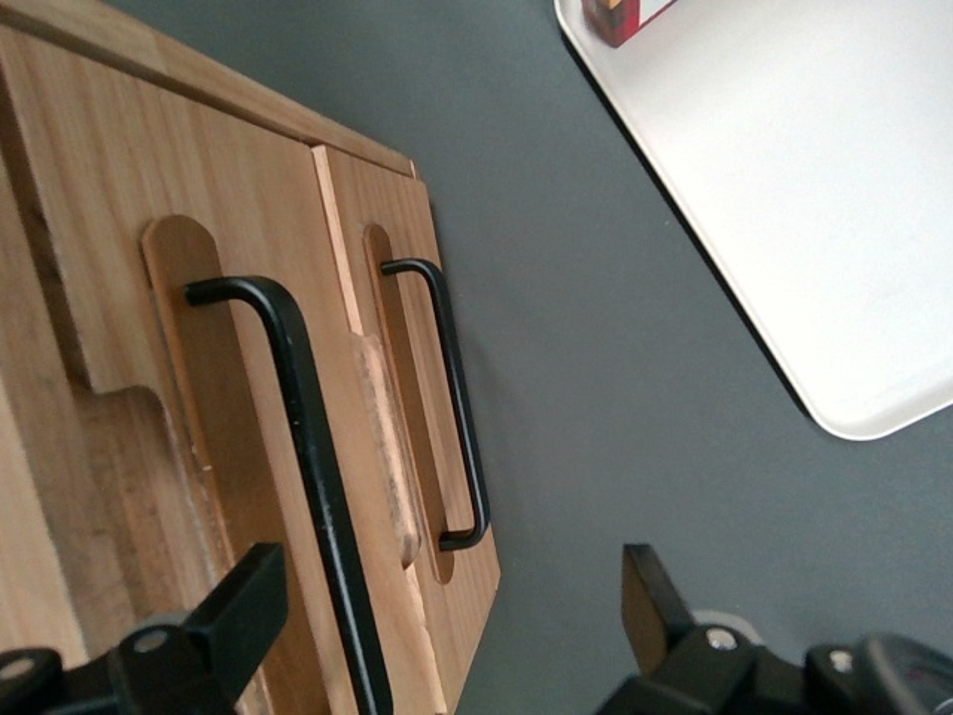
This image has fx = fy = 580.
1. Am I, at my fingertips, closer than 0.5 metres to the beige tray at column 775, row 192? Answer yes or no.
yes
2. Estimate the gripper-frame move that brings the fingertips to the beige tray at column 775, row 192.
0.201 metres to the right / 0.133 metres up / 0.243 metres forward
